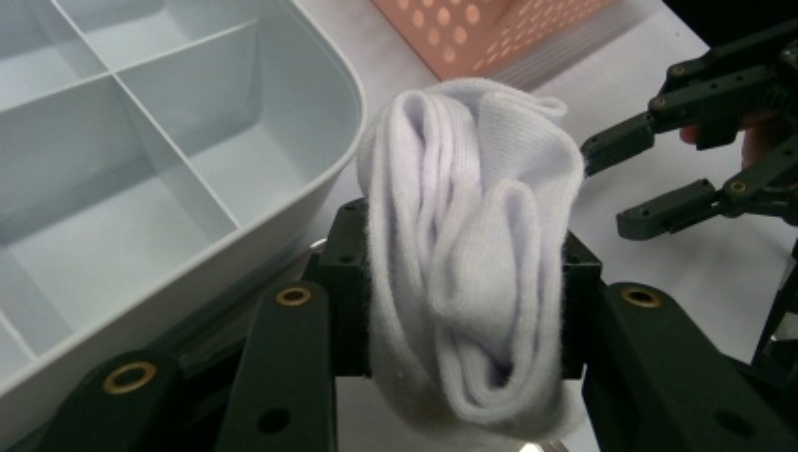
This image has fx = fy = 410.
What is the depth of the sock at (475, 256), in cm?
7.2
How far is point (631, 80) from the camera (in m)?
0.349
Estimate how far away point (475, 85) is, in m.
0.085
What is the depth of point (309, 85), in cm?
16.6
